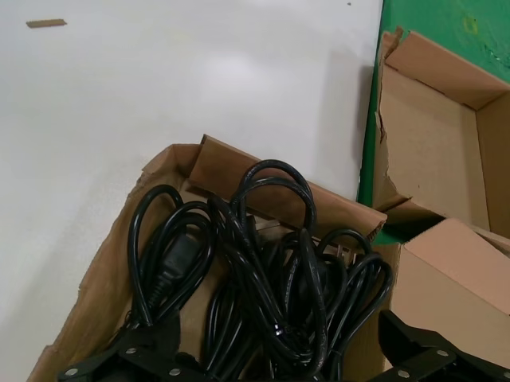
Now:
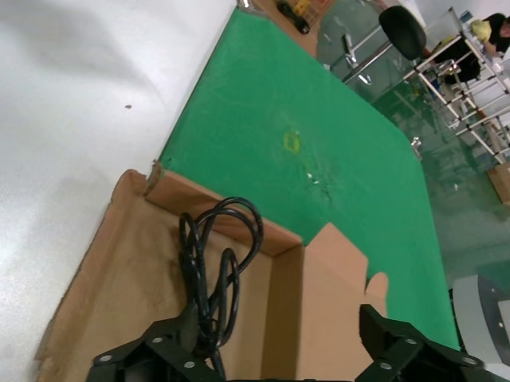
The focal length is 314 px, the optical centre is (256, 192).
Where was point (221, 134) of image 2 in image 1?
[415, 21]
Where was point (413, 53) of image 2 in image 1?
out of view
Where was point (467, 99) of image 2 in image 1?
out of view
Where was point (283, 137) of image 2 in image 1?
[462, 21]
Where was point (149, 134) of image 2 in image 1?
[367, 23]
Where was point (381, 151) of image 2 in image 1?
out of view
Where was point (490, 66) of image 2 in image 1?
out of view
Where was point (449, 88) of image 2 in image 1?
out of view
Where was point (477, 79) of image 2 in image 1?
out of view
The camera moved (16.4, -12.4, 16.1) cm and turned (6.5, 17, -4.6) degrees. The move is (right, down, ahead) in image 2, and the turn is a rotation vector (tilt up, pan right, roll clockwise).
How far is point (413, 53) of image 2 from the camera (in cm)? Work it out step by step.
Same point in image 1: out of view, so can't triangulate
Depth by eye: about 193.9 cm
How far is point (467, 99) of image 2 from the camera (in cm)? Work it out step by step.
Same point in image 1: out of view, so can't triangulate
Depth by eye: about 412.6 cm
